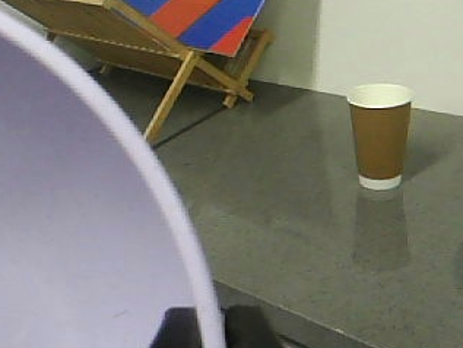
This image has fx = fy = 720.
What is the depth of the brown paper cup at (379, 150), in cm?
100.8
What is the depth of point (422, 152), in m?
1.102
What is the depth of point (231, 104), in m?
1.359
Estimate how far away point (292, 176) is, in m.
1.076
